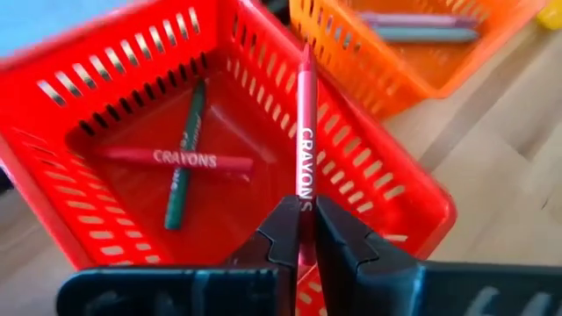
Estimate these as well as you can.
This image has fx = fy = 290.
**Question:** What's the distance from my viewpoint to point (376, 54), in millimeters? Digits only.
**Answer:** 138

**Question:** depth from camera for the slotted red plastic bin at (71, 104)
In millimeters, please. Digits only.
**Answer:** 127

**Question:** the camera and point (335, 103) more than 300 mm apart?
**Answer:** no

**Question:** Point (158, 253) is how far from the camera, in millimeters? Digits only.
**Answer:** 133

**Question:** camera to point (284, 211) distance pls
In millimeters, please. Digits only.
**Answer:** 89

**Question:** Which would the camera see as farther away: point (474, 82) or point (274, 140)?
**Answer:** point (474, 82)

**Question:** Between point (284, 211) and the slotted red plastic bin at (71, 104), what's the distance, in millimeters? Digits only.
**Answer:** 111

